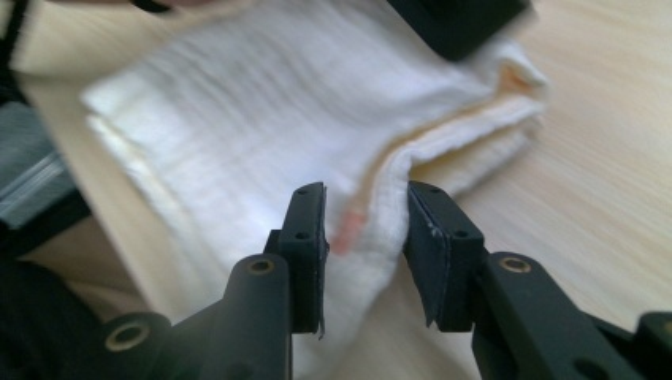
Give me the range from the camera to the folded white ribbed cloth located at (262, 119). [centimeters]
The folded white ribbed cloth located at (262, 119) sits about 15.0 cm away.
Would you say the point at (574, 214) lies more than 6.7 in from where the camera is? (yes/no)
no
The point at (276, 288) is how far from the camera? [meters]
0.062 m or so.
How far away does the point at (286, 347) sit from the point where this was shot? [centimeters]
It's 5.0 cm away.
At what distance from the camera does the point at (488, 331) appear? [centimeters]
Around 6.3 cm.
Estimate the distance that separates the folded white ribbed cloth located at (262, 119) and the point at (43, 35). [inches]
The distance is about 8.2 in.
